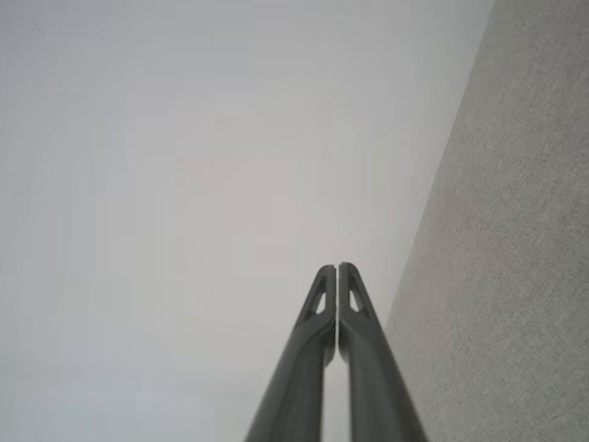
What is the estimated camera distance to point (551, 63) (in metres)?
0.175

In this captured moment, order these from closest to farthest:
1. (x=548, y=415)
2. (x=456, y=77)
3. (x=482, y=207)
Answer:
(x=548, y=415) < (x=482, y=207) < (x=456, y=77)

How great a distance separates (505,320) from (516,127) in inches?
5.64

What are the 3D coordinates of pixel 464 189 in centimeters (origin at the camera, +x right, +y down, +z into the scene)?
(16.6, -3.1, 27.8)

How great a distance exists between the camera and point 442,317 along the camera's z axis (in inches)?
11.68

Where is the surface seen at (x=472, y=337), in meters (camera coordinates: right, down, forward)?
(0.148, 0.098, 0.236)

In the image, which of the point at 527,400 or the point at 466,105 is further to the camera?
the point at 466,105

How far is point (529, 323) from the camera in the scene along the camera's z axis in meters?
0.174

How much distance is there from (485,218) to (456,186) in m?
0.073

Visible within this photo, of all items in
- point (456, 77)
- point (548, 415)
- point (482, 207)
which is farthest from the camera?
point (456, 77)

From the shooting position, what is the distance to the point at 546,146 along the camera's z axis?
172mm

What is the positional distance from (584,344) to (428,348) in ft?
0.675

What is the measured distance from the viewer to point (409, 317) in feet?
1.330

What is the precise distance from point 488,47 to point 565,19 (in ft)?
0.370

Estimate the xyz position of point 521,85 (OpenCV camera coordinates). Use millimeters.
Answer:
(171, -103, 205)

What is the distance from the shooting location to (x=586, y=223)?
13.9cm

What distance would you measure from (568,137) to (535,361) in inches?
5.45

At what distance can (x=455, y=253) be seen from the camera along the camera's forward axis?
0.923 feet

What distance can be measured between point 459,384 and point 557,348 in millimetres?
122

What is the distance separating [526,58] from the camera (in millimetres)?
203

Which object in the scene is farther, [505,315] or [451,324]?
[451,324]

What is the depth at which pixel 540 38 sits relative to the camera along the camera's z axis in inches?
7.40

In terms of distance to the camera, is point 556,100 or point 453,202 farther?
point 453,202
